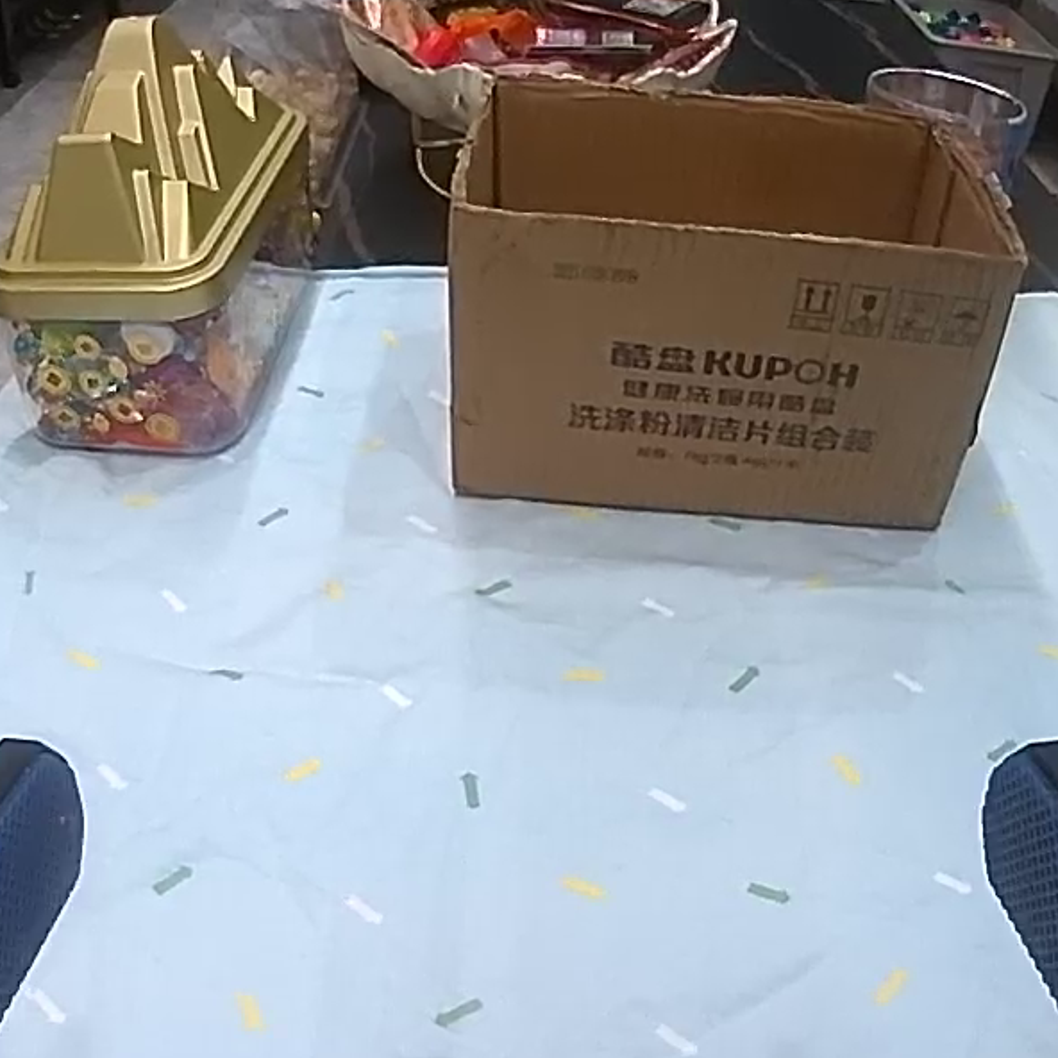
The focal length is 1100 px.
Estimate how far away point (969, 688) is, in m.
0.423
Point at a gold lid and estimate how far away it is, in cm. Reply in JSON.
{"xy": [143, 218], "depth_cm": 46.7}
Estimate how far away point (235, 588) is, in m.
0.457
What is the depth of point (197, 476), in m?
0.513
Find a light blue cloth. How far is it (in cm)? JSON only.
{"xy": [529, 921], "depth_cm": 34.4}
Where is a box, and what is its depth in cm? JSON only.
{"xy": [699, 299], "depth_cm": 42.7}
